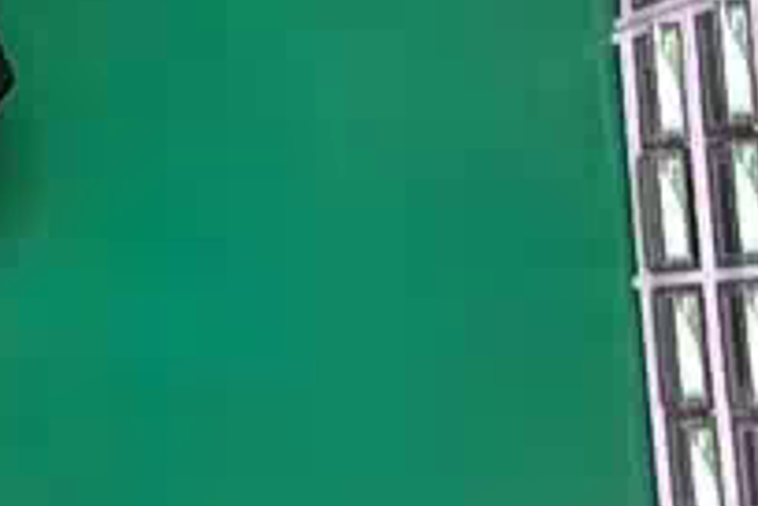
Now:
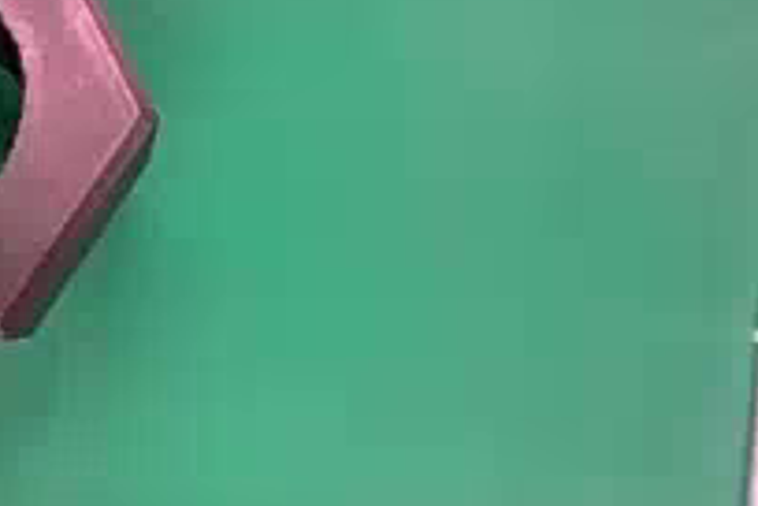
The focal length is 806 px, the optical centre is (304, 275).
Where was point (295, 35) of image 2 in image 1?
[193, 97]
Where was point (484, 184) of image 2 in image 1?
[363, 188]
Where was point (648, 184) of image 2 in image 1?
[504, 170]
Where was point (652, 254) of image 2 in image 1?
[518, 226]
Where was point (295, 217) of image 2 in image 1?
[213, 231]
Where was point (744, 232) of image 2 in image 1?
[599, 198]
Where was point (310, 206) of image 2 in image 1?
[224, 222]
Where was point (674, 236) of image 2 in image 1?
[535, 209]
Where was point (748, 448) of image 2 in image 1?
[637, 375]
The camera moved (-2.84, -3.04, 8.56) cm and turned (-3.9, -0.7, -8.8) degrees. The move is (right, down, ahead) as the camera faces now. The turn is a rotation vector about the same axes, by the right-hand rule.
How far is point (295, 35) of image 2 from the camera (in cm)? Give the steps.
Same point in image 1: (193, 97)
Lens distortion: small
With the camera's turn undone = (193, 97) rotated by (3.9, 0.7, 8.8) degrees = (234, 24)
Shift in x = 234 - 295 = -61 px
Pixels from centre = 234 - 304 = -70 px
Depth = (focal length · move right - pixels from centre · move ahead) / shift = (806 · (-2.84) - (-70) · 8.56) / (-61) = (-2289.04 - (-599.2)) / (-61) = -1689.84 / (-61) = 27.7 cm
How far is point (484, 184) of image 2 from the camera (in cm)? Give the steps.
Same point in image 1: (363, 188)
Lens distortion: small
With the camera's turn undone = (363, 188) rotated by (3.9, 0.7, 8.8) degrees = (390, 143)
Shift in x = 390 - 484 = -94 px
Pixels from centre = 390 - 304 = 86 px
Depth = (focal length · move right - pixels from centre · move ahead) / shift = (806 · (-2.84) - 86 · 8.56) / (-94) = (-2289.04 - 736.16) / (-94) = -3025.2 / (-94) = 32.2 cm
